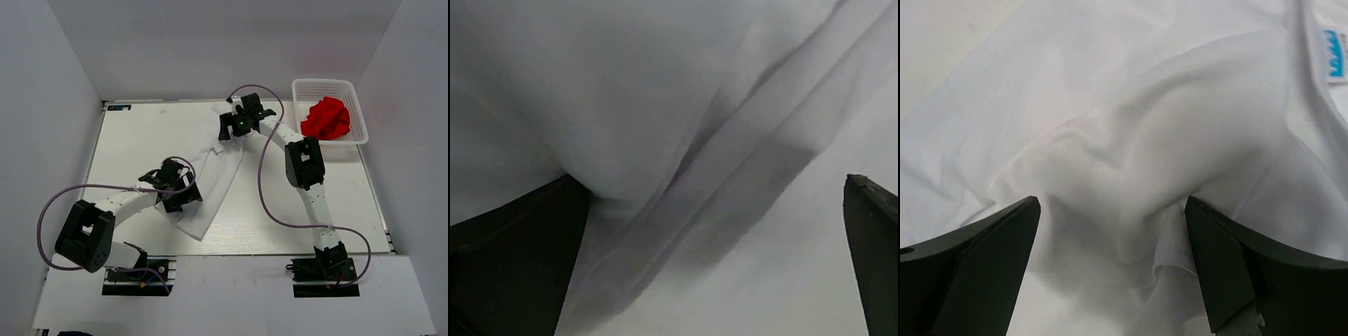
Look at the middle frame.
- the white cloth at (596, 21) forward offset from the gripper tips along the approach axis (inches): 0.7
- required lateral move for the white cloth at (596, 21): left
